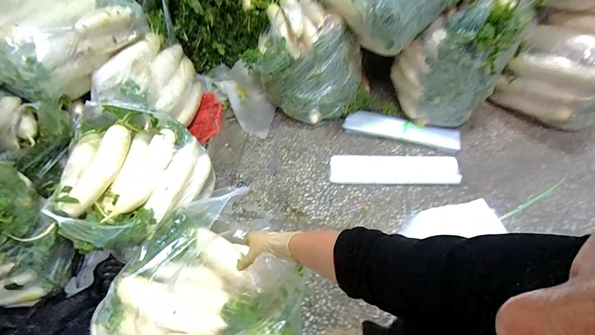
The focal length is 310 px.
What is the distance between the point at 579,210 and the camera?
87.8cm

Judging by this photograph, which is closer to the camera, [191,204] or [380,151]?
[191,204]

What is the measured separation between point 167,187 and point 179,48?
0.622 meters

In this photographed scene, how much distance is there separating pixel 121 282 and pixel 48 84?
601 mm

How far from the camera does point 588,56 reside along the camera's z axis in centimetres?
86.9

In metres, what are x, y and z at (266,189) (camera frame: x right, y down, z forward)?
(-0.104, 0.074, 1.037)

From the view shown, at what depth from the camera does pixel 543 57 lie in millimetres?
936

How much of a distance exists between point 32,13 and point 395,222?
3.749ft

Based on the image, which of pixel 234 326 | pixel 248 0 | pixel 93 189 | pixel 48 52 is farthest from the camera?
pixel 248 0

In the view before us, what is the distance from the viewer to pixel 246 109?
121.8 cm

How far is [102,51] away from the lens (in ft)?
2.980

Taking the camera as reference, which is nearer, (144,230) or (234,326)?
(234,326)

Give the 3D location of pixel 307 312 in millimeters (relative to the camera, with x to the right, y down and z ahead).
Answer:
(26, 380, 803)

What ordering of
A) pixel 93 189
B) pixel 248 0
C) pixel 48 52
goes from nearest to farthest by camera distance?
pixel 93 189 → pixel 48 52 → pixel 248 0

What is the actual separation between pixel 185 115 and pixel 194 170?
29.3 centimetres

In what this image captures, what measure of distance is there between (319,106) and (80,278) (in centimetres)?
91.6

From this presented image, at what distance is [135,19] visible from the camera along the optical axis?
3.131ft

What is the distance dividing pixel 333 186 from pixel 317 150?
6.60 inches

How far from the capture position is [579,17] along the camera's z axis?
34.71 inches

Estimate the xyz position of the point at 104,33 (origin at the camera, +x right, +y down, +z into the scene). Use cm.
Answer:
(-56.1, -39.1, 88.9)

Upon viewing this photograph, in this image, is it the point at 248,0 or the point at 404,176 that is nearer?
the point at 404,176

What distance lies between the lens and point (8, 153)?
85.0cm

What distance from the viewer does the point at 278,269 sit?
585mm
